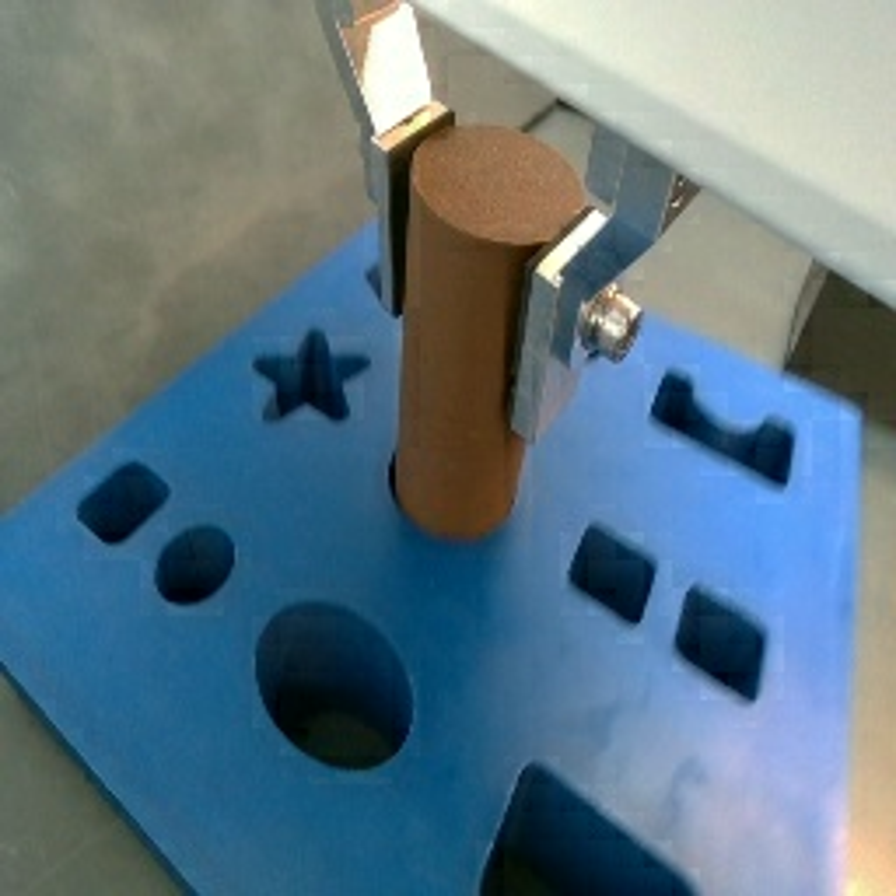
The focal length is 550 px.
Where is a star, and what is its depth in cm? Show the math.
Position in the image: (316, 379)
Opposite edges: (260, 374), (358, 374)
Size in pixels = 358 - 260 = 98 px
Real size ≈ 3.9 cm
Depth = focal length * real size / size in pixels = 550 * 3.9 / 98 = 21.9 cm
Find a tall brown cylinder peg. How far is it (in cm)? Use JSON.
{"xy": [484, 201], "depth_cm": 11.9}
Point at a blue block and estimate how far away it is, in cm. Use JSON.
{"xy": [638, 684], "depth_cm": 14.6}
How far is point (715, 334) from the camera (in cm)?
33.6
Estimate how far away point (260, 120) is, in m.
0.31
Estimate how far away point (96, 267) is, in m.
0.24
